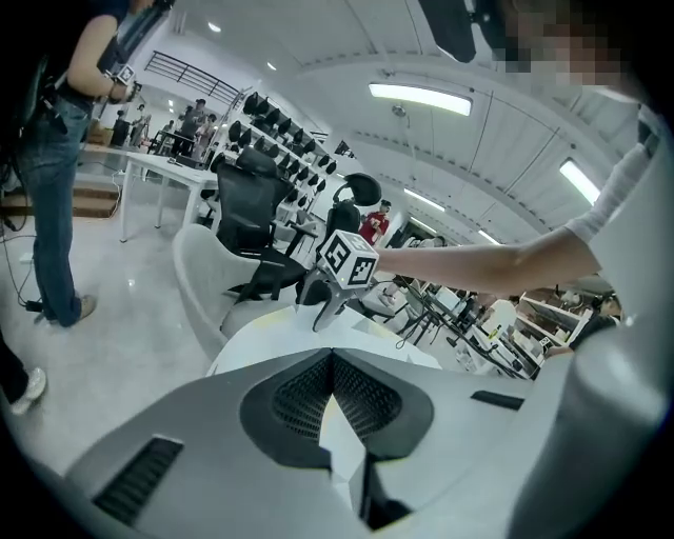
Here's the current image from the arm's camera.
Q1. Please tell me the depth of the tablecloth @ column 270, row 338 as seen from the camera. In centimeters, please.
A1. 26.4 cm

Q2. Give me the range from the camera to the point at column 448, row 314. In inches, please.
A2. 87.6 in

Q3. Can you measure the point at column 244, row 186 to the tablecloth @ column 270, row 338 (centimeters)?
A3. 116.2 cm

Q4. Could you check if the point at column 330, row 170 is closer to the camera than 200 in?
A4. yes

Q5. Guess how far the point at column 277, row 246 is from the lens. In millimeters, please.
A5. 1443 mm

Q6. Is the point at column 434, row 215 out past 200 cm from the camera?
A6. yes

